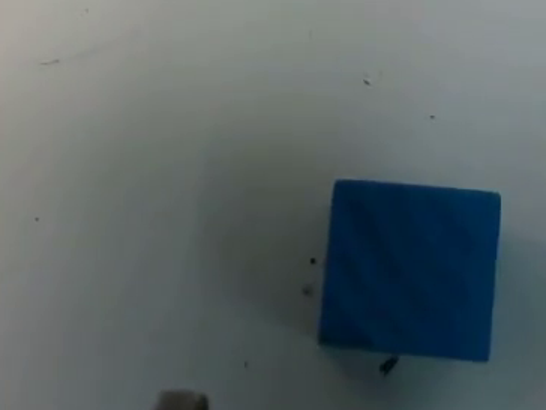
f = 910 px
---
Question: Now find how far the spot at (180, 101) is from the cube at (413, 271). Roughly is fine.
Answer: I'd say 11 cm.

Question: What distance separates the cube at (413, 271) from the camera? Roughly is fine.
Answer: It's 25 cm away.

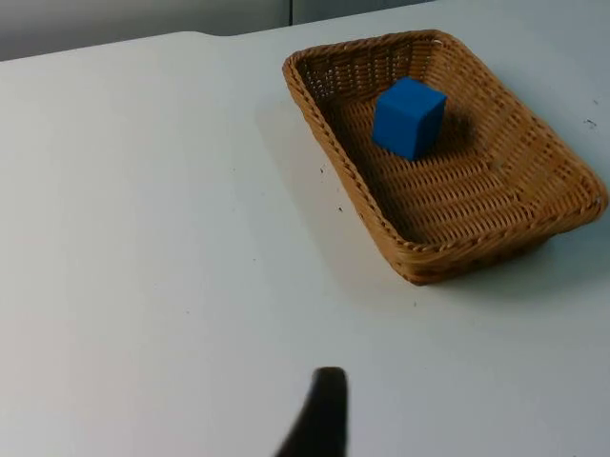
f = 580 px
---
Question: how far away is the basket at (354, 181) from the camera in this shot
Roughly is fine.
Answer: The depth is 48 cm.

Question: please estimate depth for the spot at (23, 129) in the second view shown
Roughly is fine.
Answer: I'd estimate 61 cm.

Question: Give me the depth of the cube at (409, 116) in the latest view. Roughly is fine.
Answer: About 54 cm from the camera.

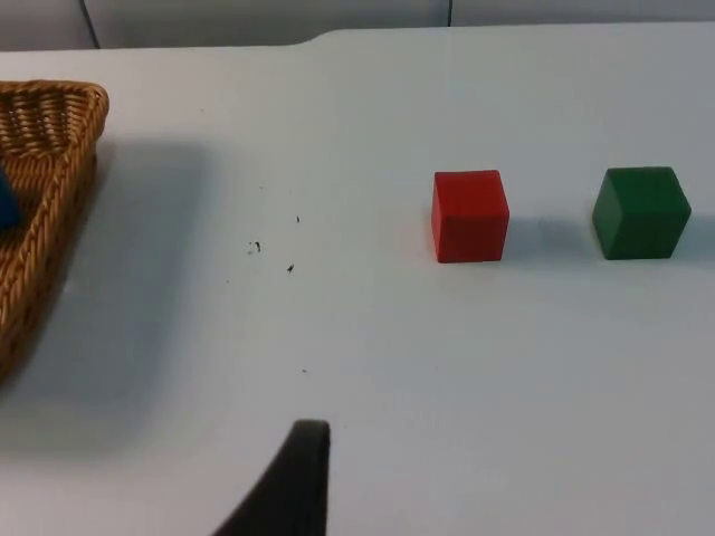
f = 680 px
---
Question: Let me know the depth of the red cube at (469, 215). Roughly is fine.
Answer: Maybe 49 cm.

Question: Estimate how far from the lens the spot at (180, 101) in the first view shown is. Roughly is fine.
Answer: The depth is 31 cm.

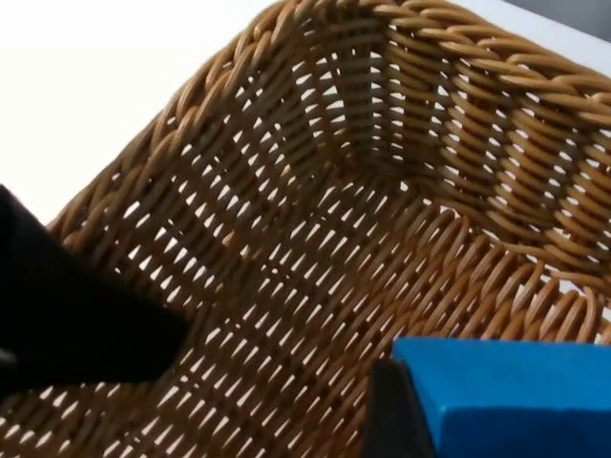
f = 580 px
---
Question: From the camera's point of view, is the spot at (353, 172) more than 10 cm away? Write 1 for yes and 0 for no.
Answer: 1

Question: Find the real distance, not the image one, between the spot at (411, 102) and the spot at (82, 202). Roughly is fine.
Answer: Roughly 12 cm in a straight line.

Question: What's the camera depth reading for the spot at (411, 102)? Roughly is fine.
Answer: The depth is 21 cm.

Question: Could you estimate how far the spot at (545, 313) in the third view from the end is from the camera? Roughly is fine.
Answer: Close to 47 cm.

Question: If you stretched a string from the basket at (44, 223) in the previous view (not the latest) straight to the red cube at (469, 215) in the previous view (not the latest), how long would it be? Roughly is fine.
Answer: Just about 29 cm.

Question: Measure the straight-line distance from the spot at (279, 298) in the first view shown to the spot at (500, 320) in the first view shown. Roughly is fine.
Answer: Straight line: 7 cm.

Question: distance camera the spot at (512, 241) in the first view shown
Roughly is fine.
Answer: I'd say 30 cm.

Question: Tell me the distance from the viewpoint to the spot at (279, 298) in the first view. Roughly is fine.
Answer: It's 30 cm away.

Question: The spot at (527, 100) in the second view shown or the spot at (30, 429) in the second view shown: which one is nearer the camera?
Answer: The nearer one is the spot at (30, 429) in the second view shown.

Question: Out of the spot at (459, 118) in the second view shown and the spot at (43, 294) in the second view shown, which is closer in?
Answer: The spot at (43, 294) in the second view shown is in front.

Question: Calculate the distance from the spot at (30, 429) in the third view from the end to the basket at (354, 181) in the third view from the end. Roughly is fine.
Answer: They're about 30 cm apart.

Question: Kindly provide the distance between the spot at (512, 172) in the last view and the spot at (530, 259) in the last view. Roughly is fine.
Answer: Around 4 cm.

